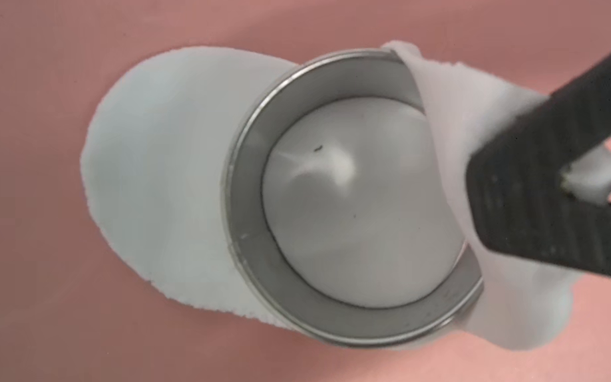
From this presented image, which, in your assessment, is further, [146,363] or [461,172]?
[146,363]

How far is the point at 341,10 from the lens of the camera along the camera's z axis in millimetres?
149

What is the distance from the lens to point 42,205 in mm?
148

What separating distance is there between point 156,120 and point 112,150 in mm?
14

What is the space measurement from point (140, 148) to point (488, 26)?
0.12 meters

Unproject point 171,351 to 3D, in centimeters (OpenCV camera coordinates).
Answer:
(-3.5, 4.2, 14.6)

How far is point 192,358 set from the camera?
0.479 ft

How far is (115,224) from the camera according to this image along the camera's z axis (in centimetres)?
14.8

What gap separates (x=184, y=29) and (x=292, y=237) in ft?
0.22

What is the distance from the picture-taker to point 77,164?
0.486ft

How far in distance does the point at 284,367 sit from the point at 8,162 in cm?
9.2

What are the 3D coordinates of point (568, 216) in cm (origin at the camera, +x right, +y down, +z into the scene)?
(4.1, 0.4, 6.3)

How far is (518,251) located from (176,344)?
10.8 centimetres

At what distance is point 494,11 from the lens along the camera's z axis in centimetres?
14.9

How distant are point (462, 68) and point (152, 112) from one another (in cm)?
9.9

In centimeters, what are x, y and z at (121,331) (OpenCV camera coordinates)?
(-4.8, 3.6, 14.7)

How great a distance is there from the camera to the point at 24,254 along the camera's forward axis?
148 millimetres

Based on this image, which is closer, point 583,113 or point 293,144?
point 583,113

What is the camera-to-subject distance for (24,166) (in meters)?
0.15

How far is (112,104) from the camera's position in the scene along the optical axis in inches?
5.82

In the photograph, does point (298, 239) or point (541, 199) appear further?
point (298, 239)
